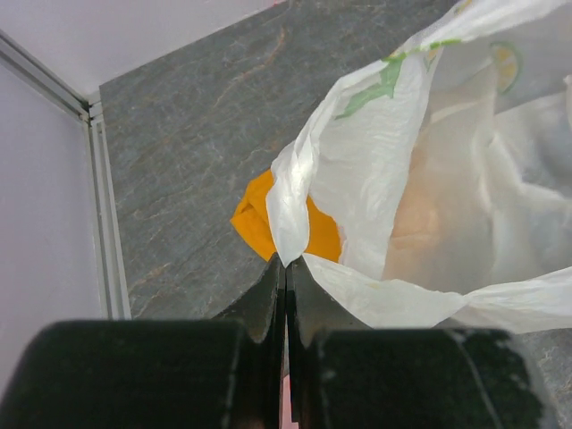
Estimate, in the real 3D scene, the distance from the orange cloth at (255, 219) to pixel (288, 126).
15.1 centimeters
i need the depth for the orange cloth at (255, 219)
46.1 centimeters
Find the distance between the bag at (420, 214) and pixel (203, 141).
34.0 centimeters
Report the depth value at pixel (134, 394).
3.0 centimeters
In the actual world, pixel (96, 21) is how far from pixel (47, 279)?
39.8 centimeters
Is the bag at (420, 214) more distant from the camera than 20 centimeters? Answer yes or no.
yes
